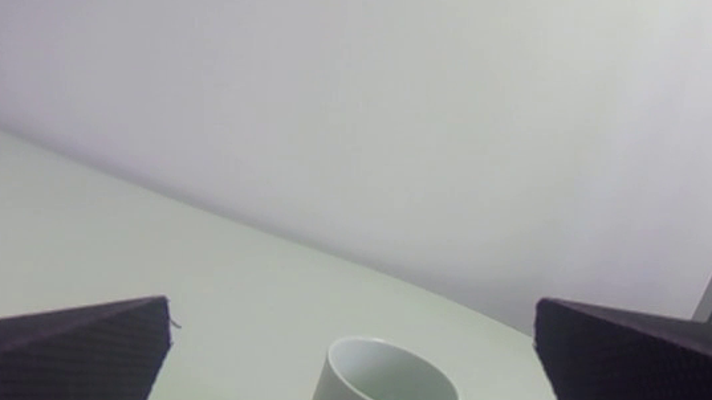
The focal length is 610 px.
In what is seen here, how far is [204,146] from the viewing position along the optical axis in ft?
2.560

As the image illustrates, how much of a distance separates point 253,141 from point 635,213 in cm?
56.4

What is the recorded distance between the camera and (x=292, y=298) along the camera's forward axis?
0.628 metres

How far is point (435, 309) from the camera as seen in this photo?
0.751 meters

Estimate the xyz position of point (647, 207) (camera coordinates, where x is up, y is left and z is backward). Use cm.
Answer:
(-1.6, -43.9, -84.5)

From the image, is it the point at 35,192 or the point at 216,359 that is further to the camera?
the point at 35,192

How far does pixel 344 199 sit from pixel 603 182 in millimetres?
375

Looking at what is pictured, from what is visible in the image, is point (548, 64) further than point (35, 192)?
Yes

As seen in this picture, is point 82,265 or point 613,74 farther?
point 613,74

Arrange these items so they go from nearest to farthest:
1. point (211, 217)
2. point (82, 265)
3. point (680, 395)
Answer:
point (680, 395) < point (82, 265) < point (211, 217)

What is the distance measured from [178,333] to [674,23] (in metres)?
0.773

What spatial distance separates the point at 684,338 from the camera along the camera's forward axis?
0.070 metres

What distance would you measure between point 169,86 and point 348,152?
251mm

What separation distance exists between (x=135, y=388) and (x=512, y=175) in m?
0.771

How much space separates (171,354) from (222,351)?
4.8cm

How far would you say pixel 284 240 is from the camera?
790 mm

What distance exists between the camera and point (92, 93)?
75.2 centimetres

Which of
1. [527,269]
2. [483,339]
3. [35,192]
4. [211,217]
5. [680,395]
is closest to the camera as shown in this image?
[680,395]

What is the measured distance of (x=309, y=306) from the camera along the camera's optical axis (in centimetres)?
62.1

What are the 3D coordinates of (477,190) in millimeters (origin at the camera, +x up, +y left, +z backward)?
(13, -166, -819)

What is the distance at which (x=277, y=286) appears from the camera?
0.638 metres

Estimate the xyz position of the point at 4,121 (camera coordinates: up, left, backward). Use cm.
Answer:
(10.4, 49.7, -75.1)

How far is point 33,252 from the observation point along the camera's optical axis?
48.6 cm
